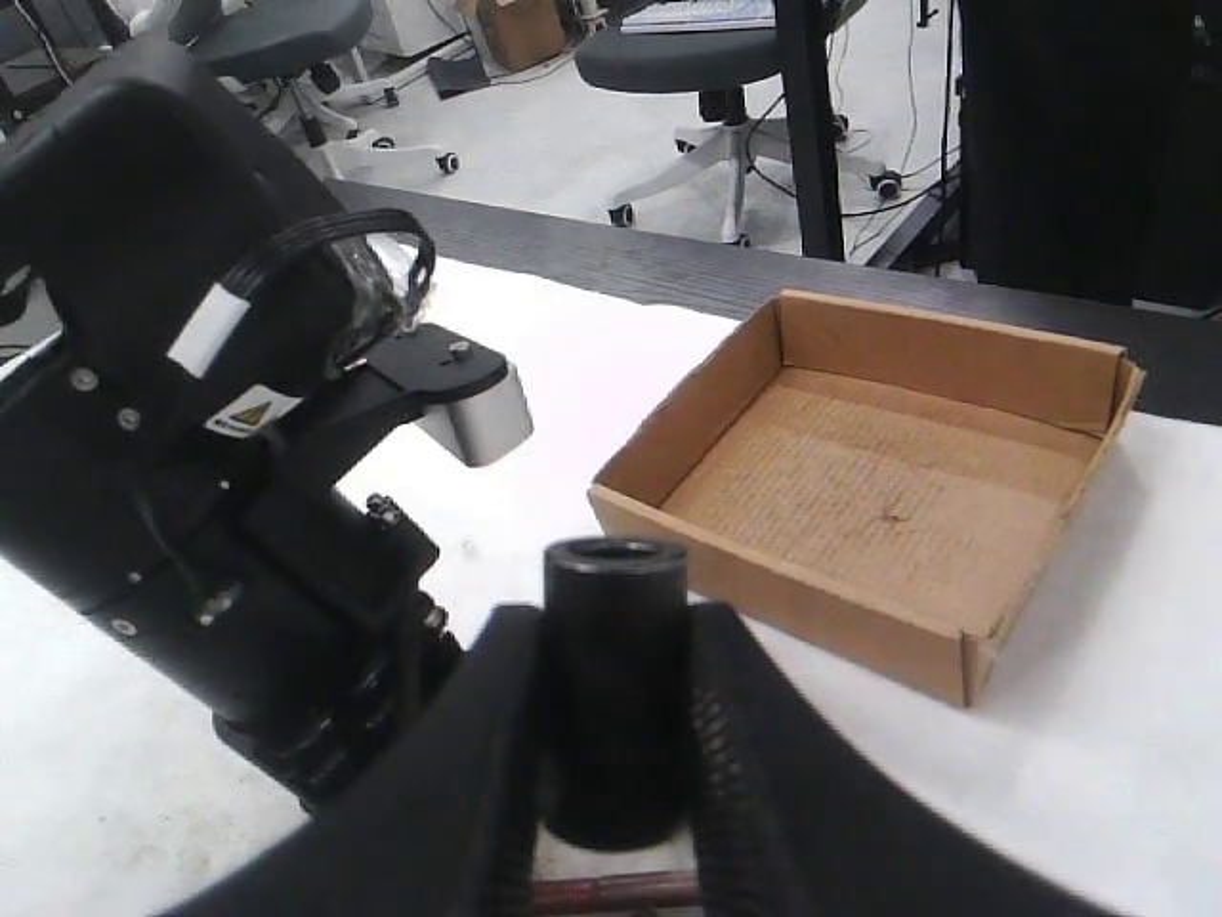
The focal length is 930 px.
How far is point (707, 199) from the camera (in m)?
2.183
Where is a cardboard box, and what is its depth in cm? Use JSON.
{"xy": [764, 575], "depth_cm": 32.4}
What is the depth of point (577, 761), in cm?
10.5
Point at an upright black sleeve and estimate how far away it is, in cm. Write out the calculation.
Position in the image: (615, 709)
Opposite edges: (609, 536), (619, 851)
Size in the image = √((619 − 609)² + (851 − 536)²) = 315 px
Physical size ≈ 3.5 cm
Depth = focal length × physical size ÷ size in the image = 930 × 3.5 ÷ 315 = 10.3 cm
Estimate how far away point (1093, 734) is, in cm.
28.8
